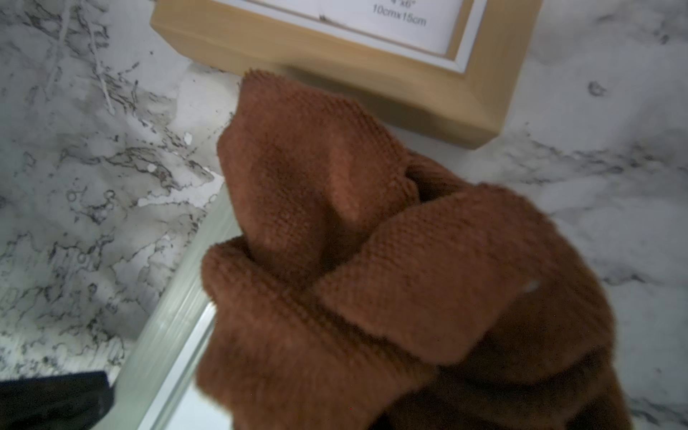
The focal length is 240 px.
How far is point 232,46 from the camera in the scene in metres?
0.10

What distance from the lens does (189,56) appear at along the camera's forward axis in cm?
11.8

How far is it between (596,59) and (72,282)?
0.27 metres

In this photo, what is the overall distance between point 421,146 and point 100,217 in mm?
164

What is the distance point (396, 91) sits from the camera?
3.57 inches

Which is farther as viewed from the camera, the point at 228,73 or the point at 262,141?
the point at 228,73

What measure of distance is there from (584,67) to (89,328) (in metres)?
0.26

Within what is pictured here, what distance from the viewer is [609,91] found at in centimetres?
10.0

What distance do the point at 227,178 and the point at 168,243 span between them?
0.08m

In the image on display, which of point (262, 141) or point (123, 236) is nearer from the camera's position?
point (262, 141)

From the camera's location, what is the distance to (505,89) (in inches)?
3.43

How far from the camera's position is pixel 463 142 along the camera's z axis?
10.1cm

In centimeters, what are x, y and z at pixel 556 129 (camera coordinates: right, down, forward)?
(9.4, -3.1, 10.2)

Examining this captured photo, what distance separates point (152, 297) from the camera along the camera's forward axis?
121 mm

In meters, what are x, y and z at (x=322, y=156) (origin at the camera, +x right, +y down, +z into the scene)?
(-0.004, -0.014, 0.068)

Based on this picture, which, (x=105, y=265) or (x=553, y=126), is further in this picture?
(x=105, y=265)

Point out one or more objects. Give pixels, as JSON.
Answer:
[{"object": "cloth", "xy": [372, 261]}]

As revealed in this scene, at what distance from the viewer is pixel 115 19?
4.99 inches
